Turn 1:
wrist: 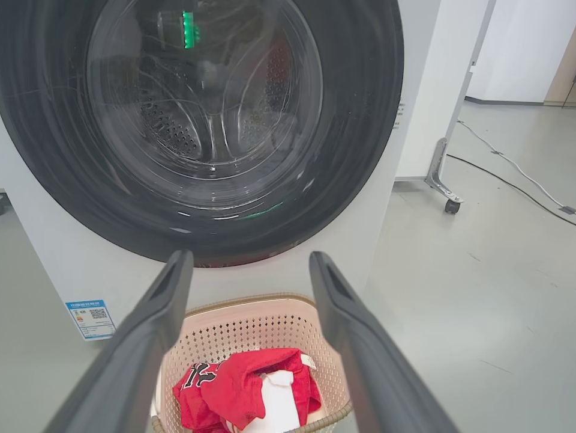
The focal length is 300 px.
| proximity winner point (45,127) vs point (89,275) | point (45,127) |
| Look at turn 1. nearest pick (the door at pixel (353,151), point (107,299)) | the door at pixel (353,151) |
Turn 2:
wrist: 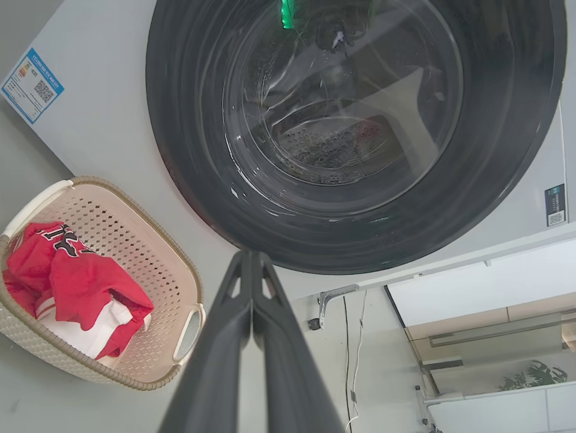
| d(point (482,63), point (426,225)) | 0.182 m |
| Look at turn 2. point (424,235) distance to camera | 0.375 m |
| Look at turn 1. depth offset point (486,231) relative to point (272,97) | 0.622 m |
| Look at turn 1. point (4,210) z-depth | 0.863 m |
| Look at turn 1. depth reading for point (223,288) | 0.532 m |
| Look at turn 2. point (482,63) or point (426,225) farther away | point (426,225) |
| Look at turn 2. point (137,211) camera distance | 0.431 m |
